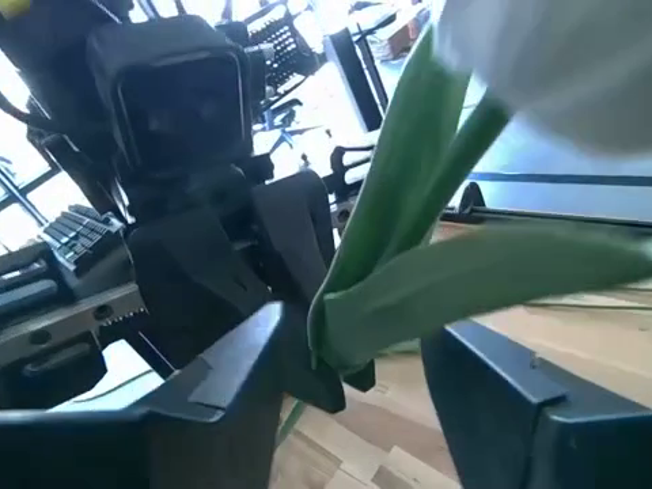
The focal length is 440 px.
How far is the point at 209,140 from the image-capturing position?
17.1 centimetres

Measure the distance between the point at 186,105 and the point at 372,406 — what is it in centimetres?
44.8

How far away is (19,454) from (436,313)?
0.06 meters

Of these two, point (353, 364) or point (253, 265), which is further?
point (253, 265)

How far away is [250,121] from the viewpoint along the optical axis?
0.17 metres

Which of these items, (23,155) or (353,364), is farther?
(23,155)

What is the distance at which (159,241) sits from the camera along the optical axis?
142mm

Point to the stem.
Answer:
[459, 163]

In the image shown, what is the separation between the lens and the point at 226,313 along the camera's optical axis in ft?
0.45

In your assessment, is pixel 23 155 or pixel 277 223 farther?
pixel 23 155

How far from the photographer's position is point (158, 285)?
0.473ft

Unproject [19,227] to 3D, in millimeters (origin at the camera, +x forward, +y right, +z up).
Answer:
(2849, -2011, 111)

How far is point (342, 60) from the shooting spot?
93.30 inches

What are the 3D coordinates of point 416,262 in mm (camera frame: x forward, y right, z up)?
(79, 16, -3)

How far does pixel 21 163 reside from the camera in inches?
113.40

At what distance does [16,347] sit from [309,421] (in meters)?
0.44

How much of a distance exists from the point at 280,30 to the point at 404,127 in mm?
2499

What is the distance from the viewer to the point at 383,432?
0.49 metres
